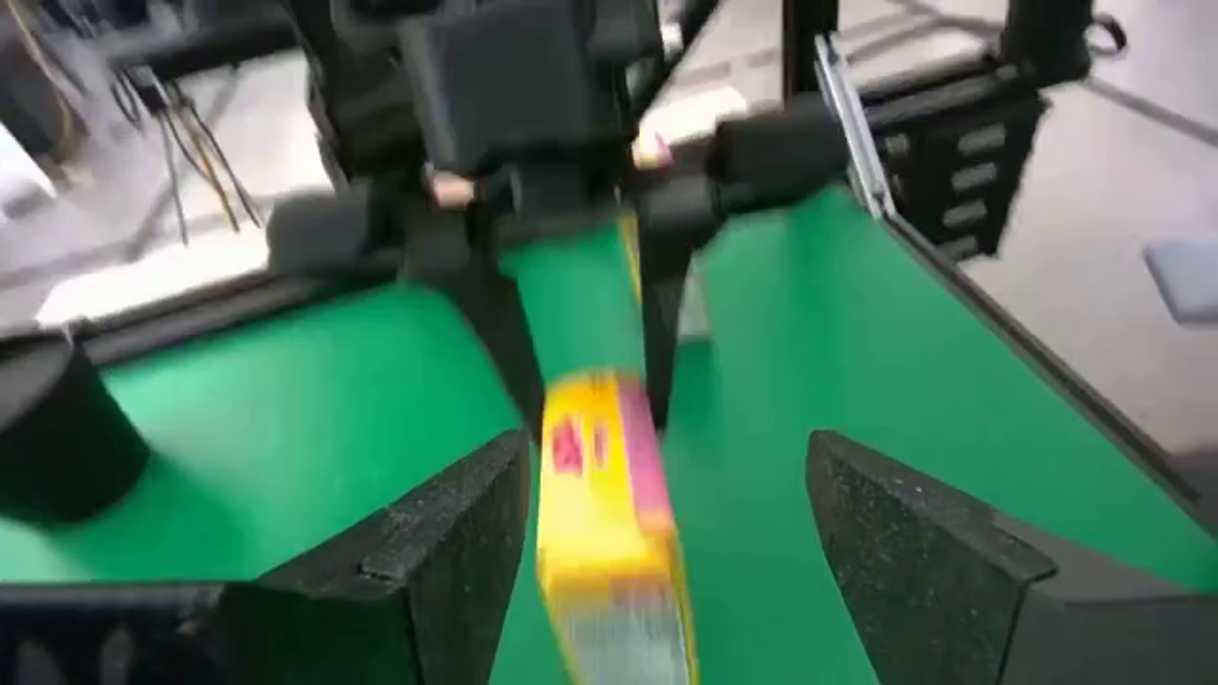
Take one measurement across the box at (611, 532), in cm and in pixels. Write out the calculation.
Real span ≈ 3.9 cm
Endpoints: (536, 546), (673, 522)
Apparent span = √((673 - 536)² + (546 - 522)²) = 139 px
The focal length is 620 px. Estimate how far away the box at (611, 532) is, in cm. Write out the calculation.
Distance from the camera = focal length · real span / apparent span = 620 · 3.9 / 139 = 17.4 cm
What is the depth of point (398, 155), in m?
0.468
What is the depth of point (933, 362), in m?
0.383
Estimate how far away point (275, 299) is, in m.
0.545
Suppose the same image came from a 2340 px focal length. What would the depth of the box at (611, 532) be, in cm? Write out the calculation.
Distance from the camera = focal length · real span / apparent span = 2340 · 3.9 / 139 = 65.7 cm
